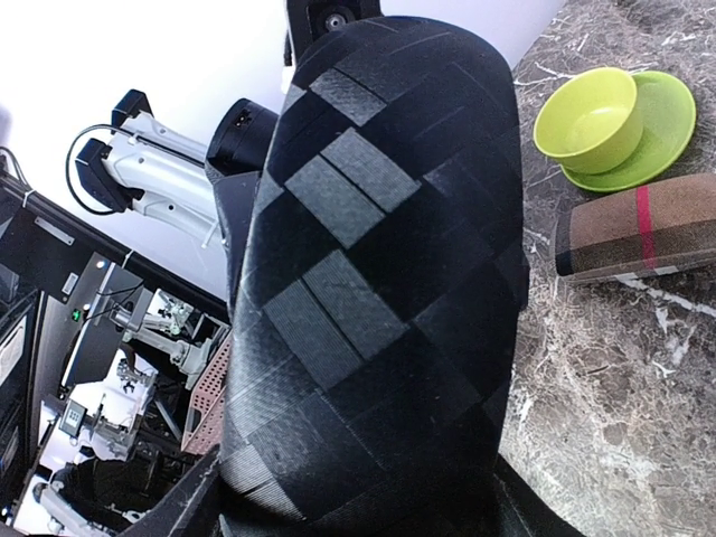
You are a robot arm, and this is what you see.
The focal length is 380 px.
Please report the distance between the lens and the striped case @ [649, 237]. [millimetres] Roughly is fine.
=> 199 mm
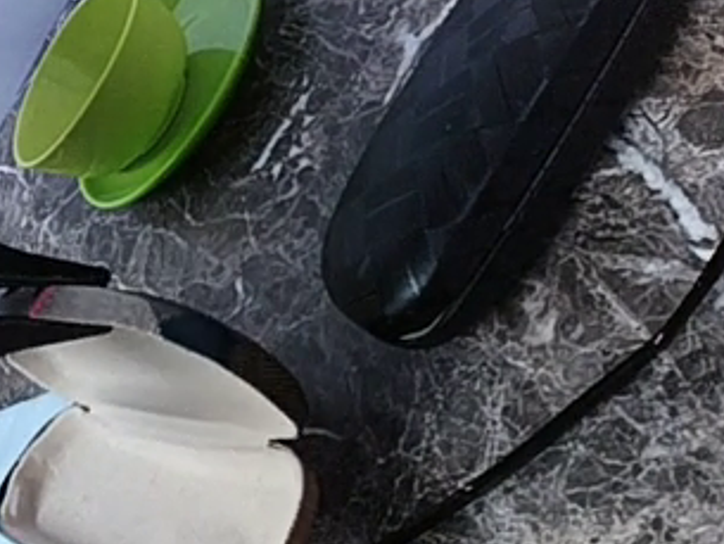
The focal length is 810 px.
Please report the distance between the lens and the closed black case @ [523, 129]. [millimetres] Roughly is fine.
=> 191 mm
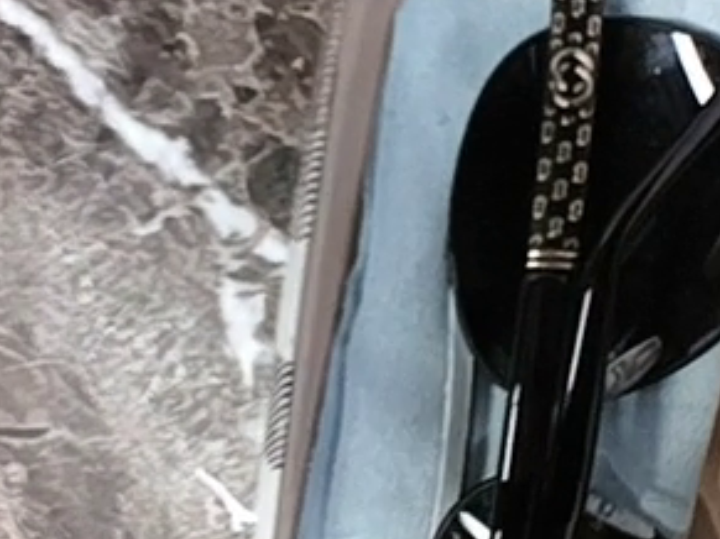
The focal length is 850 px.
Please report the distance between the lens and pixel [434, 107]. [millimetres] Roughly is fine.
=> 131 mm
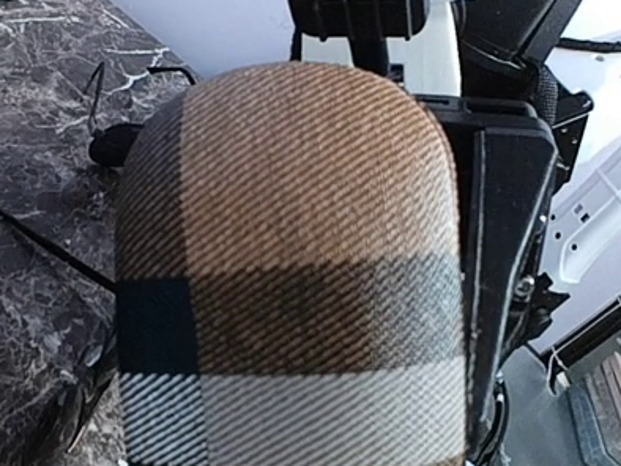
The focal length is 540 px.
Please report the distance between the lens and pixel [66, 150]. [millimetres] Roughly is fine.
=> 375 mm
